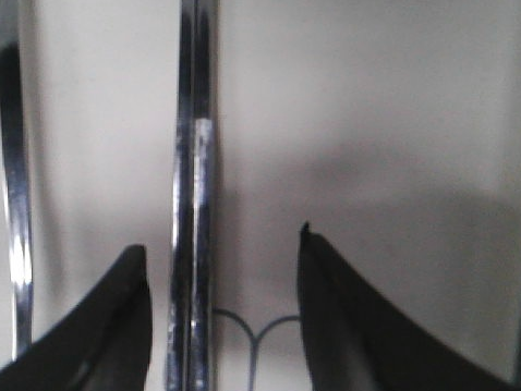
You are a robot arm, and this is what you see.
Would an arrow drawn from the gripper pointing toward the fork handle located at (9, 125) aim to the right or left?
left

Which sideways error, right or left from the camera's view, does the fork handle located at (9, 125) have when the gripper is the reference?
left

